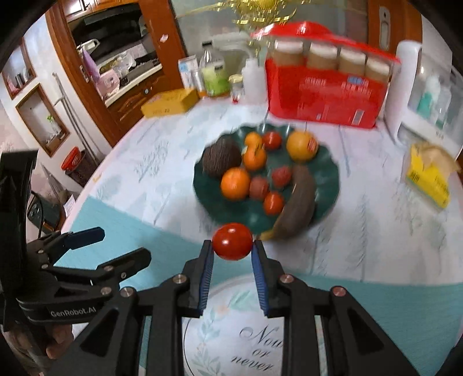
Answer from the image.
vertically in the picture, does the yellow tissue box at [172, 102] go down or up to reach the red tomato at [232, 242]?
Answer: down
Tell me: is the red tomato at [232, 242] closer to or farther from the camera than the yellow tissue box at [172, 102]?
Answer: closer
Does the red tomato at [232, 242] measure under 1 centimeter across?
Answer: no
